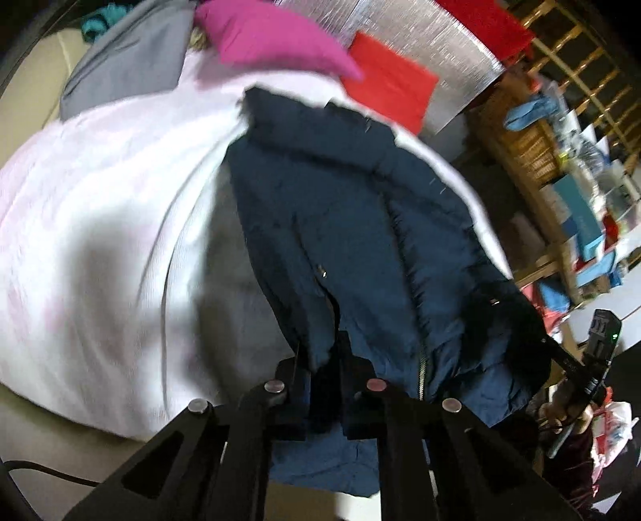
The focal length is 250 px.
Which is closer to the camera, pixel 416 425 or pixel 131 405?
pixel 416 425

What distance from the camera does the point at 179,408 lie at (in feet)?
0.472

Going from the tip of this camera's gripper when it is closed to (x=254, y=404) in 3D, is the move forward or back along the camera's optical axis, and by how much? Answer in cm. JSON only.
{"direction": "back", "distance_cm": 6.5}

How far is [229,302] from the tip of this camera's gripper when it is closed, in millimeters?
99

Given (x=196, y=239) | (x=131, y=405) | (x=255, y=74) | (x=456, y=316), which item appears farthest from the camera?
(x=255, y=74)

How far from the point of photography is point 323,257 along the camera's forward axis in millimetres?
250

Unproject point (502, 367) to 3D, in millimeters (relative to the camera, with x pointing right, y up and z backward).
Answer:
(218, -113, -218)

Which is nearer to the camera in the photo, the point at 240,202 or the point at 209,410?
the point at 209,410

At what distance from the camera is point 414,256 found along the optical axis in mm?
326

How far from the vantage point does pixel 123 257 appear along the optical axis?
0.170 meters

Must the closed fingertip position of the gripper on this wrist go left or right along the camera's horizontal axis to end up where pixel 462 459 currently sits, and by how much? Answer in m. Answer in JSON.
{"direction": "right", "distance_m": 0.035}

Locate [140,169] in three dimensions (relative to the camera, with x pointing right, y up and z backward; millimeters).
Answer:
(-209, 121, -210)

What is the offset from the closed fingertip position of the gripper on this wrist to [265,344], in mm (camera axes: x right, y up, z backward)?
(-44, -23, -59)

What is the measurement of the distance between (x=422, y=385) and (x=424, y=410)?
0.219 m

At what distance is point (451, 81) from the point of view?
0.702m

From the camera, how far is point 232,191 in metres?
0.252

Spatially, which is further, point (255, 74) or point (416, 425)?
point (255, 74)

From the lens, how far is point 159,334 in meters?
0.161

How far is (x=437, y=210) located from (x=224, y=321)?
1.340 feet

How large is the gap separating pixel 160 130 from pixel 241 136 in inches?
4.86

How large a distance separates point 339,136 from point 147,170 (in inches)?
10.58

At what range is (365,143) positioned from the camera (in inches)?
13.47

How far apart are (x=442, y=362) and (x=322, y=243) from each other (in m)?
0.205

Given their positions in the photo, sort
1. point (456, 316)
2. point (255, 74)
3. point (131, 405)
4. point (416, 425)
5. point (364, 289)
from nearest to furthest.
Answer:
point (416, 425) < point (131, 405) < point (364, 289) < point (456, 316) < point (255, 74)

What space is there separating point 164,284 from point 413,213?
0.370m

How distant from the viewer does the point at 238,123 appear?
1.046 ft

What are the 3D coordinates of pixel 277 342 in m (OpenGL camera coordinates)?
(-0.035, -0.057, -0.194)
